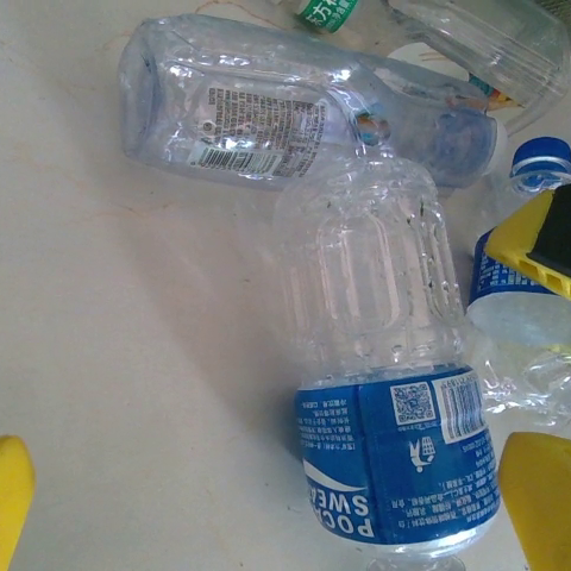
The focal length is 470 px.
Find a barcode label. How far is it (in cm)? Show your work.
Pixel: (458, 393)
Endpoints: (454, 377), (466, 437)
Size in pixels = √((466 − 454)² + (437 − 377)²) = 61 px
Physical size ≈ 1.8 cm
Distance = focal length × physical size ÷ size in pixels = 470 × 1.8 ÷ 61 = 13.9 cm
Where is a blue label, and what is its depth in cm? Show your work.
Pixel: (400, 463)
Endpoints: (304, 471), (490, 444)
Size in pixels = √((490 − 304)² + (471 − 444)²) = 188 px
Physical size ≈ 5.9 cm
Distance = focal length × physical size ÷ size in pixels = 470 × 5.9 ÷ 188 = 14.8 cm
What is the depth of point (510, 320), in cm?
21.7
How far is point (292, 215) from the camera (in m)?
0.179
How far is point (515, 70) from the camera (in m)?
0.223
